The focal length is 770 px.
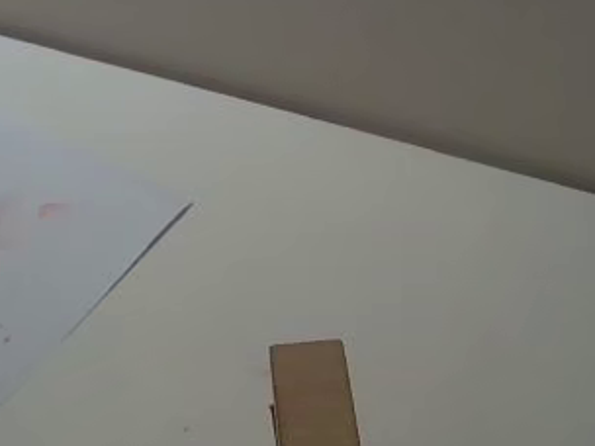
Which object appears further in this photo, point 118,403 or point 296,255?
point 296,255

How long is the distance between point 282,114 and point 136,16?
118mm

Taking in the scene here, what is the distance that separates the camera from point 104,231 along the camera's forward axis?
1.084ft

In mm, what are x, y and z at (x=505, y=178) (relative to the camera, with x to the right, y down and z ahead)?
(102, -21, 380)

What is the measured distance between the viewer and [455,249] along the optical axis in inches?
13.63

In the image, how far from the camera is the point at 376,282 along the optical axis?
32.9 centimetres

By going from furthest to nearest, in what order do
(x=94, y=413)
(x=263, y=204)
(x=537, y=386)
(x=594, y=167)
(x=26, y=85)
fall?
(x=594, y=167) > (x=26, y=85) > (x=263, y=204) > (x=537, y=386) > (x=94, y=413)

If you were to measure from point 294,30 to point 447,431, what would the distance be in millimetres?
247

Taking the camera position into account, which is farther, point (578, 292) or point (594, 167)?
point (594, 167)

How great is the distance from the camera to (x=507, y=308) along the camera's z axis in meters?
0.328

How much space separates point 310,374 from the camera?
0.561 feet

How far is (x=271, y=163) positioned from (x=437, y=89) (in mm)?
129

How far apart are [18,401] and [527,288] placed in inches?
8.44

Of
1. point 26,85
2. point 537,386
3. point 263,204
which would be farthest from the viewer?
point 26,85

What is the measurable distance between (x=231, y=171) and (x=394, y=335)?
0.113m

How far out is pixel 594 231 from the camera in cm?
36.4

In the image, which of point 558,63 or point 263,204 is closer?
point 263,204

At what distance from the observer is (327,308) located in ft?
1.038

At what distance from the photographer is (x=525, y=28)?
16.34 inches

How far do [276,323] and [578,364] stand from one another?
127mm

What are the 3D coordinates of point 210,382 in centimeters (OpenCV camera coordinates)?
(-3.3, 6.0, 28.5)

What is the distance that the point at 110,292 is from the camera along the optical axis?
309 mm

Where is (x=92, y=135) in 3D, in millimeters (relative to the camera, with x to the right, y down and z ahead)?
(-97, -41, 375)
